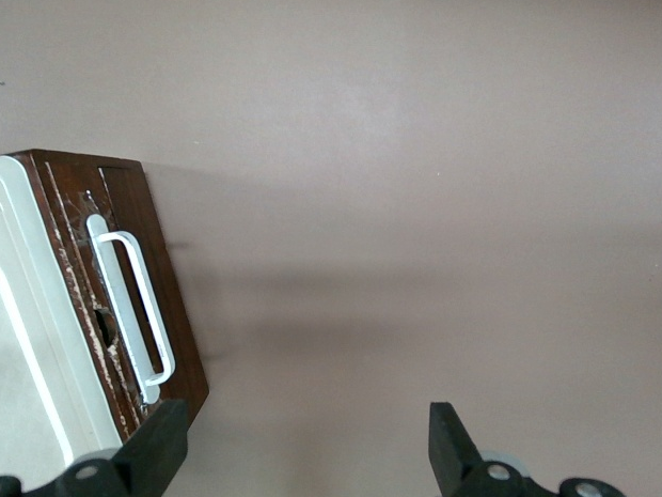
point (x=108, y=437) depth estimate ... 39.2 cm
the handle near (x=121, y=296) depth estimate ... 43.6 cm
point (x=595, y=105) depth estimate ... 56.0 cm
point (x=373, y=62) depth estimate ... 54.8 cm
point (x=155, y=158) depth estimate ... 56.8 cm
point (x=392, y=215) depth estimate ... 58.6 cm
